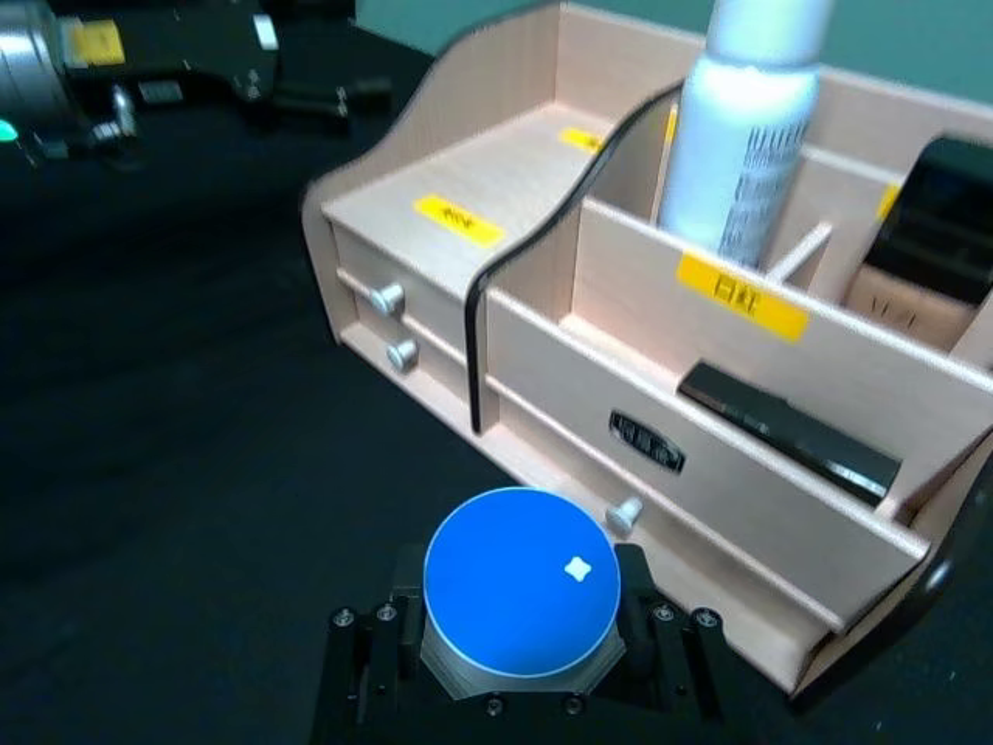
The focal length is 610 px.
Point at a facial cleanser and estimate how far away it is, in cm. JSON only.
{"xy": [753, 140], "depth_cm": 19.8}
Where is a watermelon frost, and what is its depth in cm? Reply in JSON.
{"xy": [520, 579], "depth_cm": 14.5}
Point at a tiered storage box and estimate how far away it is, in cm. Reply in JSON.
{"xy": [467, 177], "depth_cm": 30.8}
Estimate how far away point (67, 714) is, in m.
0.216
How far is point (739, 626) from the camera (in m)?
0.225
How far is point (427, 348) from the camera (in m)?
0.300
